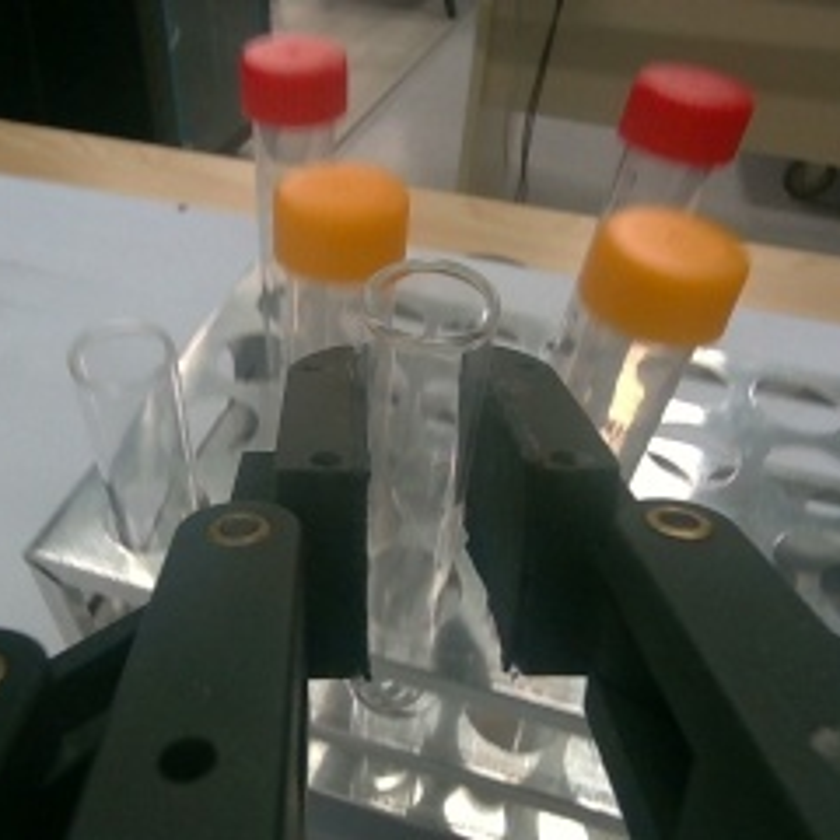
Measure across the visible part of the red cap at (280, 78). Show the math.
True size ≈ 1.9 cm
Edges: (243, 78), (344, 78)
Apparent size = 344 - 243 = 101 px
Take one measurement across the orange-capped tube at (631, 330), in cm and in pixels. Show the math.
True size ≈ 1.7 cm
Edges: (577, 303), (686, 358)
Apparent size = √((686 - 577)² + (358 - 303)²) = 122 px
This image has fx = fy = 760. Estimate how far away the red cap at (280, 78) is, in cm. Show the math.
Distance from the camera = focal length · true size / apparent size = 760 · 1.9 / 101 = 14.3 cm
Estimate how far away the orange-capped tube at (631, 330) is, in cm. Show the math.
Distance from the camera = focal length · true size / apparent size = 760 · 1.7 / 122 = 10.6 cm
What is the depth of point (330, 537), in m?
0.079
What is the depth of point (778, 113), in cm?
129.7
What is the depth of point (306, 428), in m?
0.084
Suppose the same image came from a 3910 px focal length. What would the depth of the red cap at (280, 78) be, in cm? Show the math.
Distance from the camera = focal length · true size / apparent size = 3910 · 1.9 / 101 = 73.6 cm
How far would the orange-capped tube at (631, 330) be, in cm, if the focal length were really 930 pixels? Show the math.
Distance from the camera = focal length · true size / apparent size = 930 · 1.7 / 122 = 13.0 cm
